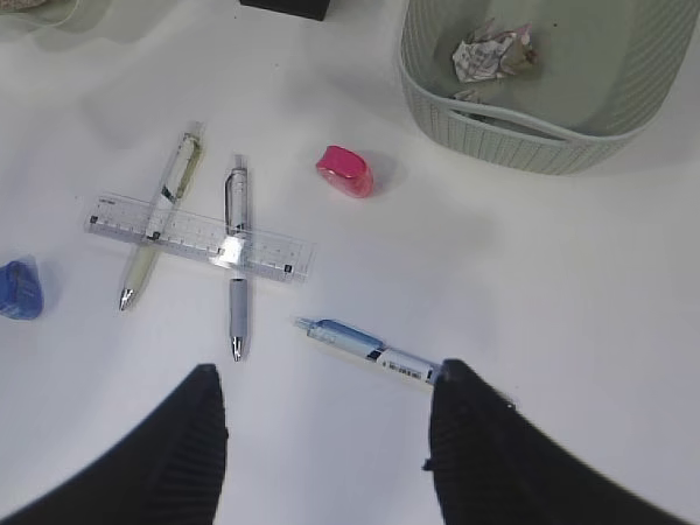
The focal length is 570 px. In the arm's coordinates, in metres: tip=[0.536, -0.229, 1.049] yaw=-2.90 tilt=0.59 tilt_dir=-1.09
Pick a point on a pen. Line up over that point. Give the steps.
Pen: pixel (376, 354)
Going straight down, the gripper lands at: (378, 354)
Offset right in the picture ~ -0.001 m
Offset up in the picture ~ 0.000 m
Picture right, in the arm's axes = (cos(yaw), sin(yaw)) = (cos(-2.90), sin(-2.90)) = (-0.971, -0.239)
Picture up, in the arm's axes = (-sin(yaw), cos(yaw)) = (0.239, -0.971)
Move = offset right * picture right + offset up * picture up = -0.001 * (-0.971, -0.239) + 0.000 * (0.239, -0.971) = (0.001, 0.000) m
Target = tip + move = (0.536, -0.229) + (0.001, 0.000) = (0.537, -0.229) m
Length of the move = sqrt(0.001**2 + 0.000**2) = 0.001 m
Already lined up (within 0.02 m)? 0.001 < 0.02, so yes
